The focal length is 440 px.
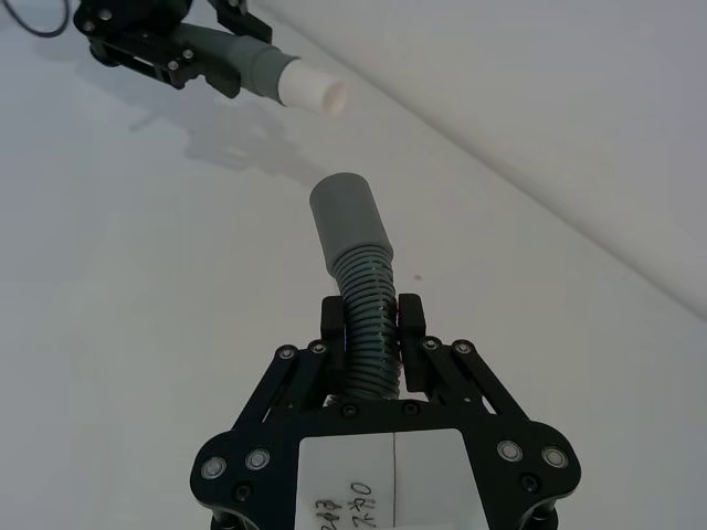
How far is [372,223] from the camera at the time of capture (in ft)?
0.580

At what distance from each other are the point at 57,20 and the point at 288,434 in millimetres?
585

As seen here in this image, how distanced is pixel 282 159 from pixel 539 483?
1.144ft

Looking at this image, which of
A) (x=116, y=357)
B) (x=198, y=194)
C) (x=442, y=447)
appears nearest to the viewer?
(x=442, y=447)

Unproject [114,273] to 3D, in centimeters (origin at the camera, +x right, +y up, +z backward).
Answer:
(-17.1, -0.6, -30.6)

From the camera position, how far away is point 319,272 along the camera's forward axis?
0.326 meters

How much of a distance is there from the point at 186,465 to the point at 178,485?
0.010m

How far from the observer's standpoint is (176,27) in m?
0.225

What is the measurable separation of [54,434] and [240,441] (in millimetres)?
195

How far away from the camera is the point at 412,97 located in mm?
460

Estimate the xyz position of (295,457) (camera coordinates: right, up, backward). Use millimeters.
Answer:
(-15, -48, -107)

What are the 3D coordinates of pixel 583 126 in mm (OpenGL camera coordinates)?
(186, 113, -351)

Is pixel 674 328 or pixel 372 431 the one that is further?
pixel 674 328

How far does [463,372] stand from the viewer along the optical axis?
0.143 m

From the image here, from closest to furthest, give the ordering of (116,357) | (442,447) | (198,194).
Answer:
(442,447)
(116,357)
(198,194)

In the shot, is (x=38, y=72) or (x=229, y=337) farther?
(x=38, y=72)

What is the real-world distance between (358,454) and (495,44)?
36.8 centimetres

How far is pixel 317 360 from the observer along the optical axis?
147 mm

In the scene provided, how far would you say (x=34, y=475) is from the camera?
227mm

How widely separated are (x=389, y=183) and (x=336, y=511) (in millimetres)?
324

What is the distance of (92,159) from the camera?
362mm

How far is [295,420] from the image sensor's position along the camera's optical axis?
0.388ft
